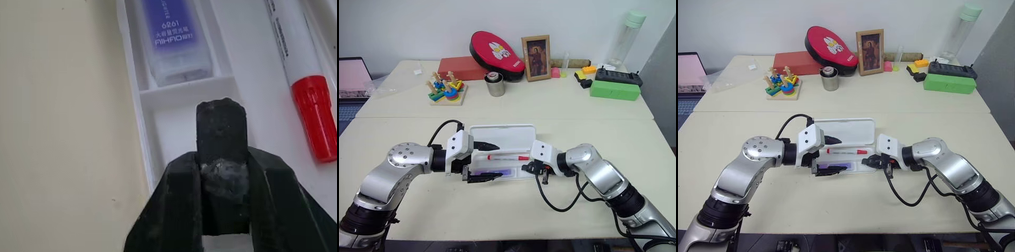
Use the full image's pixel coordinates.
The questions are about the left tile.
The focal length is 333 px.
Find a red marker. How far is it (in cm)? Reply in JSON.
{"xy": [290, 51], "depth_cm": 14.1}
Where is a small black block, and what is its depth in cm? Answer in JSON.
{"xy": [220, 136], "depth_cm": 9.3}
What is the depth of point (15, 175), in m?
0.13
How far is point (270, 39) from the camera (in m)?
0.15
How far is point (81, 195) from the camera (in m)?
0.13
